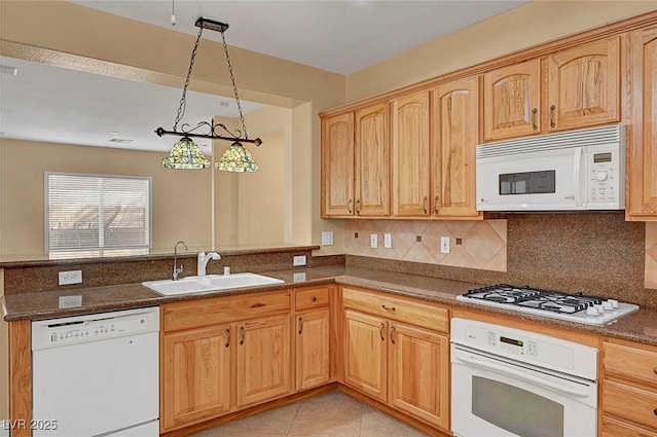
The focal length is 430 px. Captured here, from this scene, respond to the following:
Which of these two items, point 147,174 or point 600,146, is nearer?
point 600,146

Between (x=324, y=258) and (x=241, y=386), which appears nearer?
(x=241, y=386)

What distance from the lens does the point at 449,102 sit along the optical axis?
2.77 metres

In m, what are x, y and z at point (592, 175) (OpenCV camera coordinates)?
(1.27, -0.21, 2.09)

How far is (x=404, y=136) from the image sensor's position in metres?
3.07

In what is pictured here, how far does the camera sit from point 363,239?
3852 mm

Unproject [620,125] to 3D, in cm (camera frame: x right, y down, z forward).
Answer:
(136, -43, 201)

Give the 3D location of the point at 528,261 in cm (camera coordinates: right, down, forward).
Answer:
(124, 27, 268)

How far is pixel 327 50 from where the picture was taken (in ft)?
11.2

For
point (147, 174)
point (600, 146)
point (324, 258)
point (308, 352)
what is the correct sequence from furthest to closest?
1. point (147, 174)
2. point (324, 258)
3. point (308, 352)
4. point (600, 146)

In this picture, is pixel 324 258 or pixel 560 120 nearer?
pixel 560 120

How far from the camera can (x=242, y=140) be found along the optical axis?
282 cm

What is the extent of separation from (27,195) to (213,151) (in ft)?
12.8

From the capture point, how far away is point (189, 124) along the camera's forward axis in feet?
19.0

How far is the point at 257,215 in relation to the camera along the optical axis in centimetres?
550

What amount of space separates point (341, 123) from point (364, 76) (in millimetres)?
553

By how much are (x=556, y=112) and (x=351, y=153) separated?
164cm

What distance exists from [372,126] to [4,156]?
20.9ft

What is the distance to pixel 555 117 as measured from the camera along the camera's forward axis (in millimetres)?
2259

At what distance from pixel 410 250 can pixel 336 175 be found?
891mm

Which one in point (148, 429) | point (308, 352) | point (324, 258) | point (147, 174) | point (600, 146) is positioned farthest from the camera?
point (147, 174)

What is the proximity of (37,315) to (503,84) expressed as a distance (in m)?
2.74

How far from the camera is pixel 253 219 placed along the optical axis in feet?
18.1
